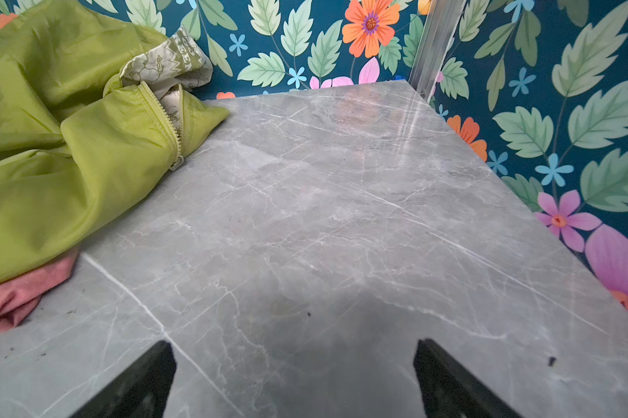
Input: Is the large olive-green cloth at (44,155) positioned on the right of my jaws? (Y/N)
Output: N
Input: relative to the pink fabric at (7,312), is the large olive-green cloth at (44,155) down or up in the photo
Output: up
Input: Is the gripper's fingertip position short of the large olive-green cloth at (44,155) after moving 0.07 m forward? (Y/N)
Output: Y
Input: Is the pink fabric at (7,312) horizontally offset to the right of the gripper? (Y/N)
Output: N
